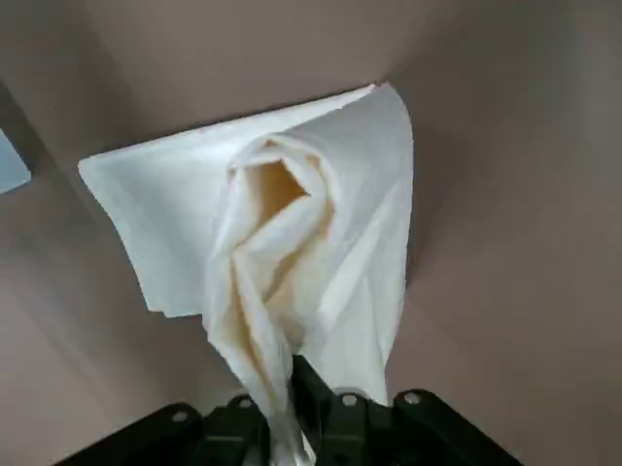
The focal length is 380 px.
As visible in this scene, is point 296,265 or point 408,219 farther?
point 408,219

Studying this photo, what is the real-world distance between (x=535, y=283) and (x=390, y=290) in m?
0.229

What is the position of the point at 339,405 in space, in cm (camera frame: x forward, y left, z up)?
(10.6, -0.8, -4.8)

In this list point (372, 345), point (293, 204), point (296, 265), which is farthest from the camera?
point (372, 345)

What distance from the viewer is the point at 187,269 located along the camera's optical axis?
0.506 metres

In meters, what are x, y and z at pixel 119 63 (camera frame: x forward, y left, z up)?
(0.412, 0.213, 0.189)

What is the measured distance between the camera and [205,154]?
430 mm

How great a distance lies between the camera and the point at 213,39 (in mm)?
386

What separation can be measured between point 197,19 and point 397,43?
0.663ft

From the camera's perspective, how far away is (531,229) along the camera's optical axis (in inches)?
16.31

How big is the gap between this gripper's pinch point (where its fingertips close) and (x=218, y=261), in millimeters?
55

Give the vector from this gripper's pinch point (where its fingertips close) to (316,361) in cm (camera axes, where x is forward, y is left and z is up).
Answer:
(7.6, -1.1, -2.4)

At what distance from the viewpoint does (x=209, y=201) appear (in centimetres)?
45.5

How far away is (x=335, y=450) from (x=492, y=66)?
1.252 feet

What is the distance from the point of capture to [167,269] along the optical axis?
1.679 ft

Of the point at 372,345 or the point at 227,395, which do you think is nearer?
the point at 372,345

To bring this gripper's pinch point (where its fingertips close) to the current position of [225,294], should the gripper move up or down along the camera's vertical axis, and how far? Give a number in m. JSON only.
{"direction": "up", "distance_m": 0.027}

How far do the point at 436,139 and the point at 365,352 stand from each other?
23.6 centimetres

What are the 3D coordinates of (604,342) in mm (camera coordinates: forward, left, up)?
(457, -358, -132)

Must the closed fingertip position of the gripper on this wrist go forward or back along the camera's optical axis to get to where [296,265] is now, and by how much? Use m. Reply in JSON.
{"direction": "forward", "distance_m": 0.037}

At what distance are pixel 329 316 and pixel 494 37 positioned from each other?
0.993 ft

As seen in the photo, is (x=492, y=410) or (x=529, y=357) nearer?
(x=529, y=357)

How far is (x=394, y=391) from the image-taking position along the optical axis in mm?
544

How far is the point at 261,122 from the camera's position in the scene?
405 mm

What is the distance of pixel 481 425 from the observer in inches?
21.50

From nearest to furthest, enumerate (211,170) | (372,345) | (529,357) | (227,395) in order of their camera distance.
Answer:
(372,345), (211,170), (529,357), (227,395)

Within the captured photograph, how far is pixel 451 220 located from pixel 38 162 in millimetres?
521
